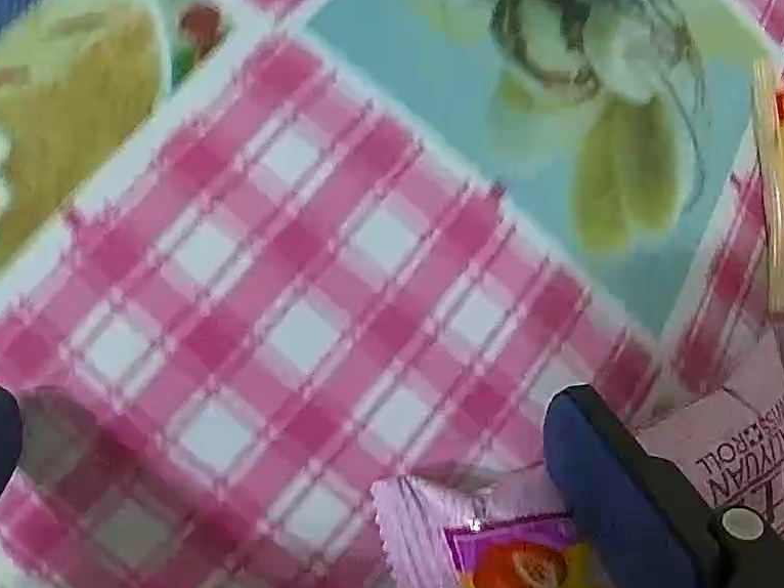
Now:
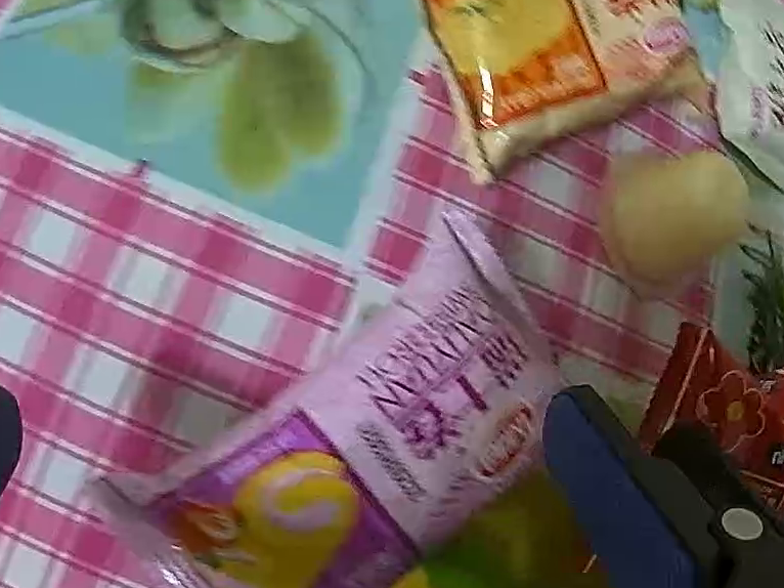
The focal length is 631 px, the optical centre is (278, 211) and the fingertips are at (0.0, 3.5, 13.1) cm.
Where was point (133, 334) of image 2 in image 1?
[447, 375]
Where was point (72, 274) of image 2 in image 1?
[398, 287]
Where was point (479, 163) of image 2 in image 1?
out of view
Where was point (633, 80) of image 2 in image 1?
out of view
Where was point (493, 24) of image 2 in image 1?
out of view
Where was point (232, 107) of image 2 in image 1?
[588, 155]
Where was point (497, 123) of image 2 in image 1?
out of view
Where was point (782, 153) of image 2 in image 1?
out of view
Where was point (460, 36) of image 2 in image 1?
out of view
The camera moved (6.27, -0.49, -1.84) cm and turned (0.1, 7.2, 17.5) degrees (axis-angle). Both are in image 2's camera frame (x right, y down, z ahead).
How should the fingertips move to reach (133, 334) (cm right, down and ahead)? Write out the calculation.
Same point in image 1: (447, 375)
Lens distortion: small
With the camera's turn undone = (447, 375) rotated by (-0.1, -7.2, -17.5) degrees = (406, 326)
Disparity in x = 406 - 133 = 273 px
Pixels from centre = 406 - 278 = 128 px
Depth = (focal length * move right - pixels from centre * move ahead) / disparity = (631 * 6.27 - 128 * (-1.84)) / 273 = (3956.37 - (-235.52)) / 273 = 4191.89 / 273 = 15.4 cm
Right of the camera ≈ -3.7 cm
Down from the camera ≈ 3.1 cm
Offset = (right, down, depth) - fingertips = (-3.7, 3.1, 15.4) - (0.0, 3.5, 13.1) = (-3.7, -0.4, 2.3) cm
Is that point where the fingertips would close? no
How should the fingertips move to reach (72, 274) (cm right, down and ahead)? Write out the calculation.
Same point in image 1: (398, 287)
Lens distortion: small
With the camera's turn undone = (398, 287) rotated by (-0.1, -7.2, -17.5) degrees = (336, 260)
Disparity in x = 336 - 72 = 264 px
Pixels from centre = 336 - 278 = 58 px
Depth = (focal length * move right - pixels from centre * move ahead) / disparity = (631 * 6.27 - 58 * (-1.84)) / 264 = (3956.37 - (-106.72)) / 264 = 4063.09 / 264 = 15.4 cm
Right of the camera ≈ -5.3 cm
Down from the camera ≈ 1.6 cm
Offset = (right, down, depth) - fingertips = (-5.3, 1.6, 15.4) - (0.0, 3.5, 13.1) = (-5.3, -1.9, 2.3) cm
Is that point where the fingertips would close? no
